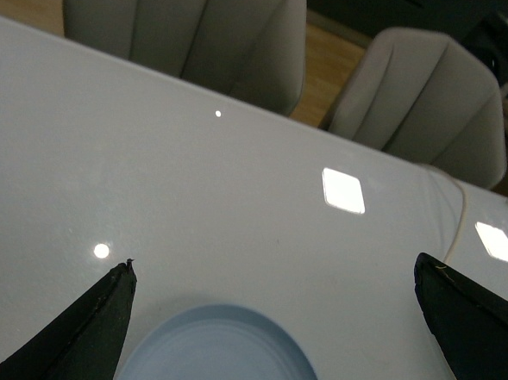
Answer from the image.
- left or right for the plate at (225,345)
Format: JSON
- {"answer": "left"}
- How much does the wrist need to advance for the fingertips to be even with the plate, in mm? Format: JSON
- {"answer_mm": 140}
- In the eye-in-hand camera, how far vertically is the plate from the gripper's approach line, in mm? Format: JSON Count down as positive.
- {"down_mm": 243}
